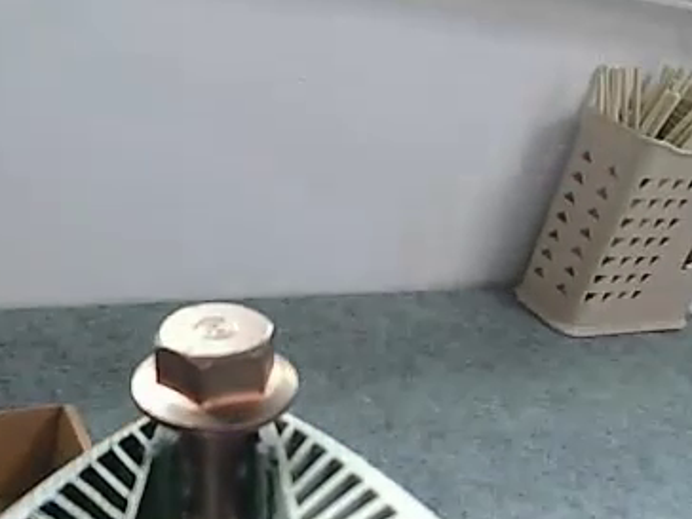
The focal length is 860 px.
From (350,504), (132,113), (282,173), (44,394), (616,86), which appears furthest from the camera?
(616,86)

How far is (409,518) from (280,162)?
1.517ft

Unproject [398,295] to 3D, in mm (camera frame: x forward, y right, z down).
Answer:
(667, 40, 28)

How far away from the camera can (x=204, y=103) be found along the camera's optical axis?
0.501 metres

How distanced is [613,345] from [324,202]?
267 millimetres

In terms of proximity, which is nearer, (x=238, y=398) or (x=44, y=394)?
(x=238, y=398)

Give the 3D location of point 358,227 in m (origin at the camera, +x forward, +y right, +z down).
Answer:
(0.614, 0.008, -0.023)

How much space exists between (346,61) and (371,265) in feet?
0.533

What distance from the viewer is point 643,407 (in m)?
0.617

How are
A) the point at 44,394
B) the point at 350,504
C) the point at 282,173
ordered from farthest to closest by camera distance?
the point at 282,173, the point at 44,394, the point at 350,504

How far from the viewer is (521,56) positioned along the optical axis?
0.608 meters

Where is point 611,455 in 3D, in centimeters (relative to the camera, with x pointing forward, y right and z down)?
(55.0, 16.3, 12.2)

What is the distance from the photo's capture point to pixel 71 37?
44.1 cm

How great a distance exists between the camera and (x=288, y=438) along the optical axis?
118mm

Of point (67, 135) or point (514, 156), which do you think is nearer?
point (67, 135)

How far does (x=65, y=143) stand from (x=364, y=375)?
23.3 centimetres

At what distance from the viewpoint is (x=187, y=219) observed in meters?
0.536

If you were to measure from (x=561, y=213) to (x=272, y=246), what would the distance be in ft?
0.767

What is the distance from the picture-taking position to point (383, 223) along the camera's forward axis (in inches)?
24.55

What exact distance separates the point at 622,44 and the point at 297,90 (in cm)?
26.1

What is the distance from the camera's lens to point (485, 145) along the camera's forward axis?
0.635 meters

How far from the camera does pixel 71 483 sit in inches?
4.19
